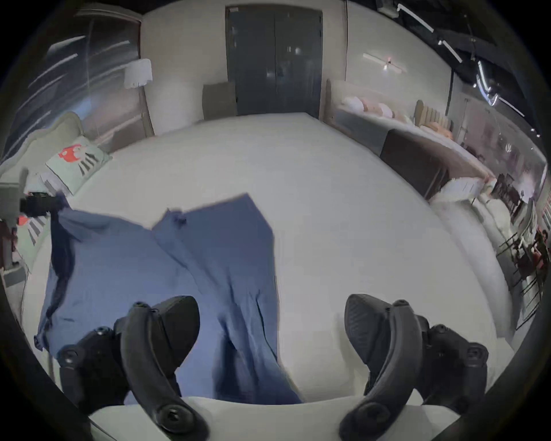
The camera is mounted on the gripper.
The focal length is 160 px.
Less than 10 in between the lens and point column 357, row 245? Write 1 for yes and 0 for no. 1
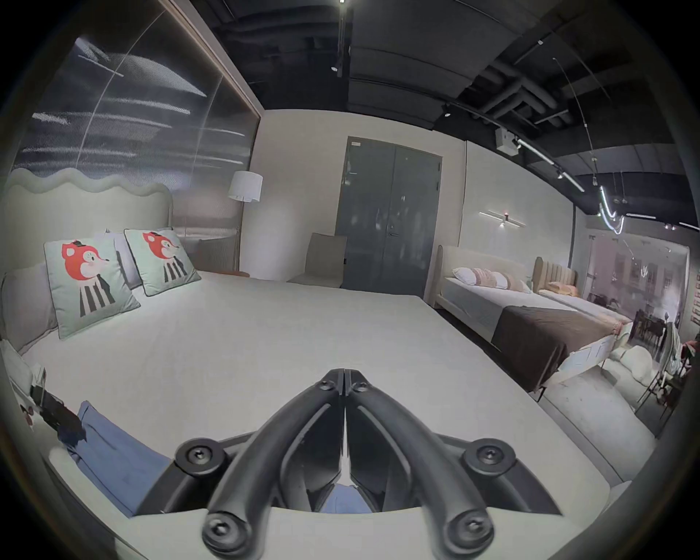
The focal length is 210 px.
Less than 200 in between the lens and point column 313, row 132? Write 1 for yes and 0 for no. 1
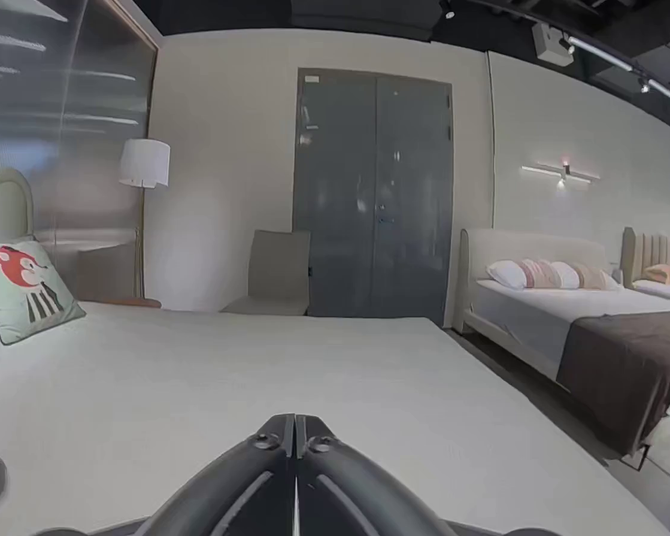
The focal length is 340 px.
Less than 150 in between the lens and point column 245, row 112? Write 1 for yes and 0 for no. 1
